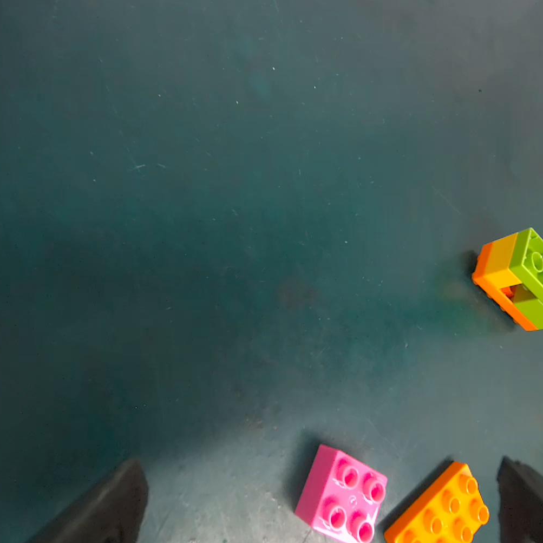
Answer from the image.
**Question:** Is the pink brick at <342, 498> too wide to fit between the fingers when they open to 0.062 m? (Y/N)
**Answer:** N

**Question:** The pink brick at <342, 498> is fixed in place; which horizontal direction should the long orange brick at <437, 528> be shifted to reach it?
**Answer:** Left

